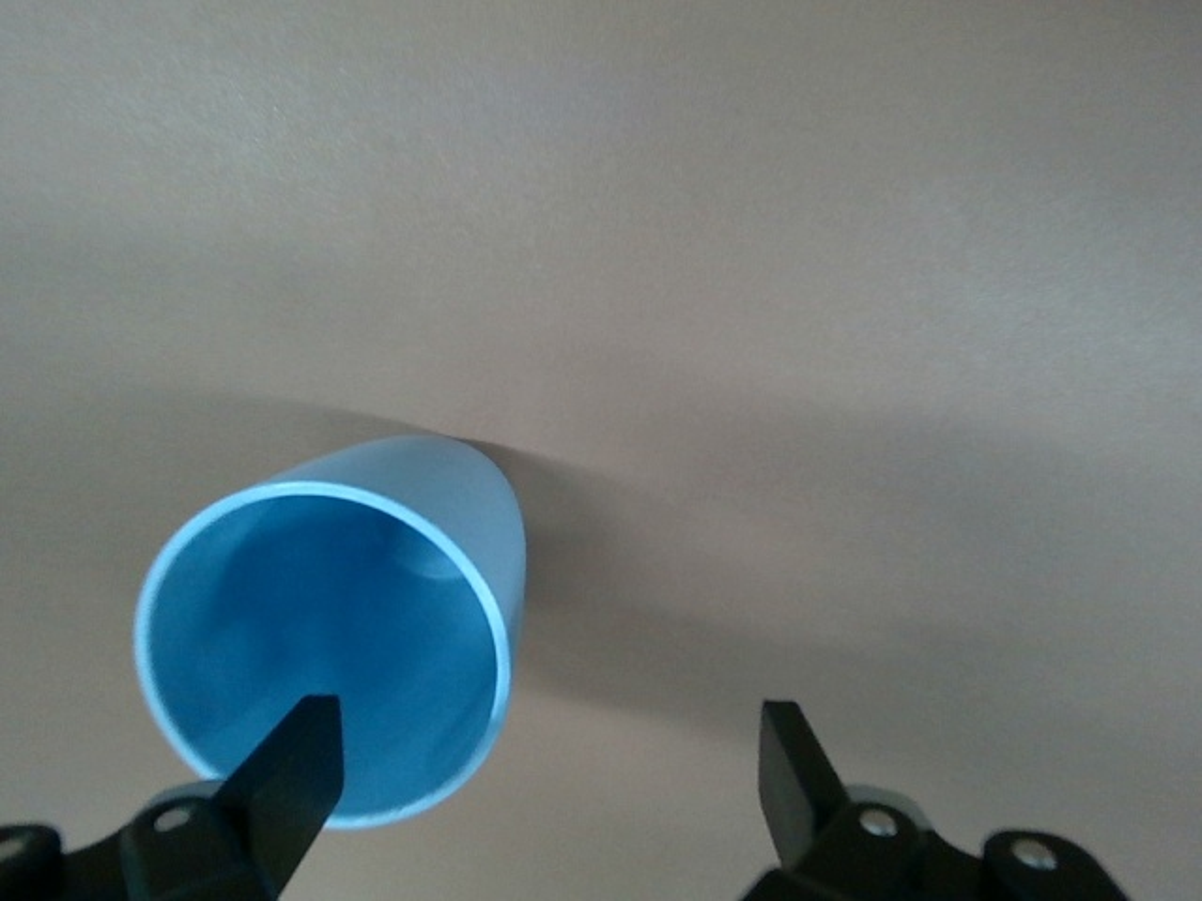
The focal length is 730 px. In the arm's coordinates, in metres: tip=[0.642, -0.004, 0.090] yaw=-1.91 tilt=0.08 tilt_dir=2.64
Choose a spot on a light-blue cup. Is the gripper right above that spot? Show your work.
Light-blue cup: at (361, 577)
Going straight down, the gripper lands at: (575, 573)
Gap right in the picture ≈ -0.069 m
Gap up in the picture ≈ 0.005 m
Picture right, in the arm's axes = (cos(yaw), sin(yaw)) = (cos(-1.91), sin(-1.91)) = (-0.333, -0.943)
Picture up, in the arm's axes = (-sin(yaw), cos(yaw)) = (0.943, -0.333)
Move = gap right × picture right + gap up × picture up = -0.069 × (-0.333, -0.943) + 0.005 × (0.943, -0.333) = (0.028, 0.063) m
Target = tip + move = (0.642, -0.004) + (0.028, 0.063) = (0.670, 0.059) m
Distance to move = √(0.028² + 0.063²) = 0.069 m
Lined up (within 0.02 m)? 0.069 ≥ 0.02, so no
